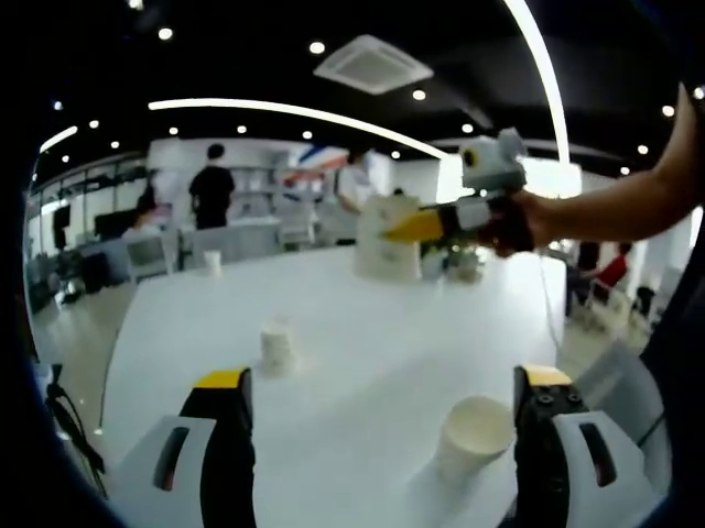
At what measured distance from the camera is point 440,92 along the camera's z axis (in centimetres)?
271.0

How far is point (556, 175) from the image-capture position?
370.5 centimetres

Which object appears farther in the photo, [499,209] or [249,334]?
[249,334]

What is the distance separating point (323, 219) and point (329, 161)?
3.231 metres

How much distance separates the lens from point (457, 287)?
812mm

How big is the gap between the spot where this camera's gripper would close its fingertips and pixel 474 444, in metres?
0.127

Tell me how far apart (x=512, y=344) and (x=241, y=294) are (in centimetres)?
75.7

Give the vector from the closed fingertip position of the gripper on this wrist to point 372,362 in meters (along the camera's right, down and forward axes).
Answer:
(-0.006, 0.117, 0.281)

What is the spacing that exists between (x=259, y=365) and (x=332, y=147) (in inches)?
233.45

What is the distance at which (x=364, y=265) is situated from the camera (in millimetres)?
236

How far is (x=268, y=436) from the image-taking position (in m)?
0.223

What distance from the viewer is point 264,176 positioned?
14.282ft

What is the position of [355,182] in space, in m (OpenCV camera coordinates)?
(-0.180, -0.724, 1.818)

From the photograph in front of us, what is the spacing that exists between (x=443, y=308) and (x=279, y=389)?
478 millimetres

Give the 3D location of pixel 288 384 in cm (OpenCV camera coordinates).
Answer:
(-14.3, 18.3, 32.6)

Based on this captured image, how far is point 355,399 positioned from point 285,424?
11.1cm

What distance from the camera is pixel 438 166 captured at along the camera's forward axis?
18.682 feet

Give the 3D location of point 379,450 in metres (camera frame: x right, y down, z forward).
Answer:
(0.003, 0.221, 0.227)

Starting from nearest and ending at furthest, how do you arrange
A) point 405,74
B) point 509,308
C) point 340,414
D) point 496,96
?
point 340,414, point 509,308, point 405,74, point 496,96

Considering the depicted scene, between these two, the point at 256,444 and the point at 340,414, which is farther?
the point at 340,414

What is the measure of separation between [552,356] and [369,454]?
43.7 cm

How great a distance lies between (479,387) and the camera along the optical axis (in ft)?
1.097

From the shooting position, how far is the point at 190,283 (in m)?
0.664

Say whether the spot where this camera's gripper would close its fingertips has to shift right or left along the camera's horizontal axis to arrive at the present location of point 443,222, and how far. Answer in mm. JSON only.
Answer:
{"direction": "right", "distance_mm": 63}

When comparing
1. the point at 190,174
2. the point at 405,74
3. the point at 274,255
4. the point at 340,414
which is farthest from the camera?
the point at 190,174

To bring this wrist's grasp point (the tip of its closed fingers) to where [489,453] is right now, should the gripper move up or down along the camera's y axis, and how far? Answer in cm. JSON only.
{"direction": "down", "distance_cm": 10.0}

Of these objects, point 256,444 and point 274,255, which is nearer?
point 256,444
